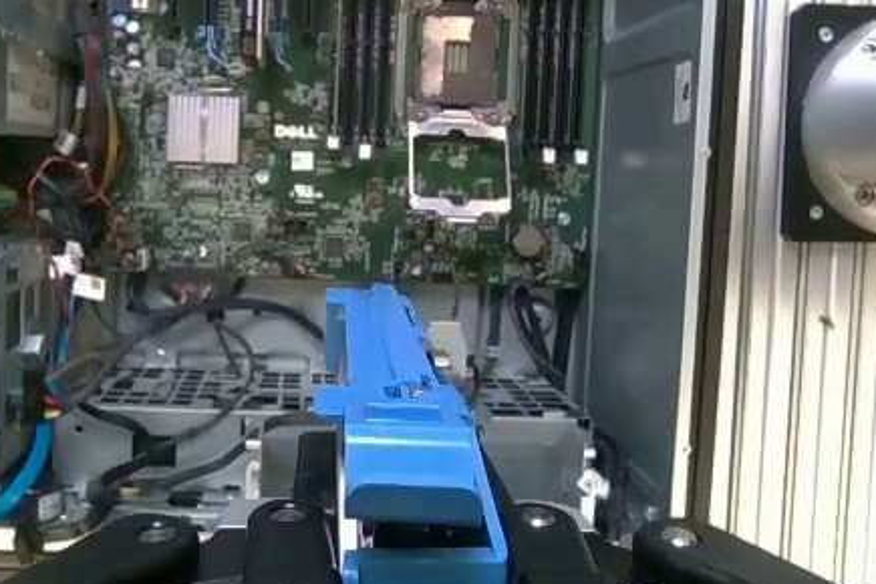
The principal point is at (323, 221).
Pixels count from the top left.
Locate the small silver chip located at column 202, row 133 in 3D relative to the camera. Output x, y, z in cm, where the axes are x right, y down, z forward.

(-7.7, -5.4, 50.1)

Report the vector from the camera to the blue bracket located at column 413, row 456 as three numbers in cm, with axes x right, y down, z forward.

(1.3, 3.5, 11.8)

